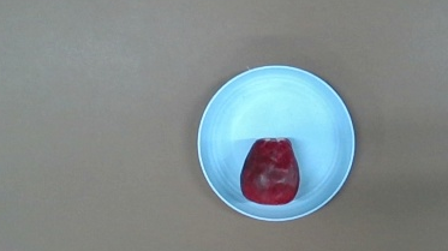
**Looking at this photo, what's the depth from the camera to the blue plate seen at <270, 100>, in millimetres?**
605 millimetres

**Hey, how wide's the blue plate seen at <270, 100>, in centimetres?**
19.7 centimetres

